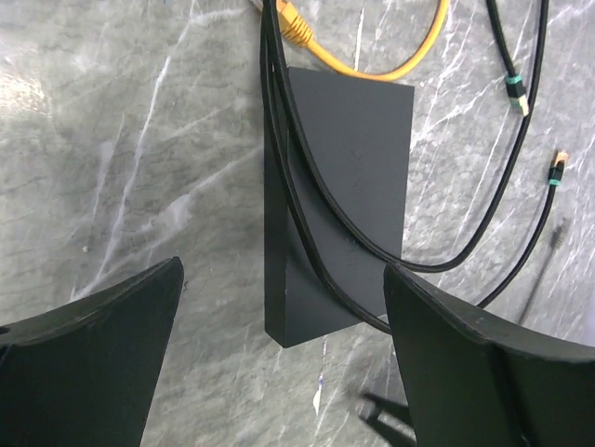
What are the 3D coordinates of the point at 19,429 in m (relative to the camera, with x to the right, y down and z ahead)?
(-0.052, 0.038, 0.067)

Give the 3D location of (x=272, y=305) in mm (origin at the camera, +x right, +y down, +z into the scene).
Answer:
(-14, 49, 224)

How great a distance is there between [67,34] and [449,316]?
7.04 inches

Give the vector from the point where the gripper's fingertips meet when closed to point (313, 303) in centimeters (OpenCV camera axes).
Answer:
(1.7, 3.0, 7.4)

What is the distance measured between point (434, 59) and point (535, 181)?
23.1cm

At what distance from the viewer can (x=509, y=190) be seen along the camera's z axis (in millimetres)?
384

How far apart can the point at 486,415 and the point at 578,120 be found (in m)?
0.524

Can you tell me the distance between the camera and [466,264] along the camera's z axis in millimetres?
364

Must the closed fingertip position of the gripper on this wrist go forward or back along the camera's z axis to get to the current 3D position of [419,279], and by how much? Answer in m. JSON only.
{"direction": "back", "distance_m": 0.029}

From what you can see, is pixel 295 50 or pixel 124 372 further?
pixel 295 50

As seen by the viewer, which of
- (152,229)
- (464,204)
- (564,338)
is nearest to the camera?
(152,229)

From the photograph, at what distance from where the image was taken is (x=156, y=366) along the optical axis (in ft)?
0.408

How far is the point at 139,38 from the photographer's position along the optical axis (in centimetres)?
16.6

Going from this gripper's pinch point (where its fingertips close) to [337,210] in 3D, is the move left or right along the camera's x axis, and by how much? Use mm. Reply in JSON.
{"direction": "right", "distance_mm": 30}

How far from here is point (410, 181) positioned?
0.954 ft

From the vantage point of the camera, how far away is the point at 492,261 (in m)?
0.393

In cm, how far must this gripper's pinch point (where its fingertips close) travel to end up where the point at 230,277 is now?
7.6

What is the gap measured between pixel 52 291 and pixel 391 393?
0.955 feet

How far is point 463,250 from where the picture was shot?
1.156 ft

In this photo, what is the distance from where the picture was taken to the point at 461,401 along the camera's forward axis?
0.256ft

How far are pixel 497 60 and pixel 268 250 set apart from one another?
0.279 meters

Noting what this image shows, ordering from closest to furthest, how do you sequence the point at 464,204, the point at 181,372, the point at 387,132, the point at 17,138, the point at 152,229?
the point at 17,138 < the point at 152,229 < the point at 181,372 < the point at 387,132 < the point at 464,204

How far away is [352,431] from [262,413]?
106 millimetres

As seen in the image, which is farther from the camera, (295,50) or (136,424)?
(295,50)

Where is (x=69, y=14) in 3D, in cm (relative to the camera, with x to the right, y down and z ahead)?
(-9.4, -8.8, 15.0)

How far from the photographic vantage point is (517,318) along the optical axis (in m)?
0.463

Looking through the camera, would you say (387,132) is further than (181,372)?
Yes
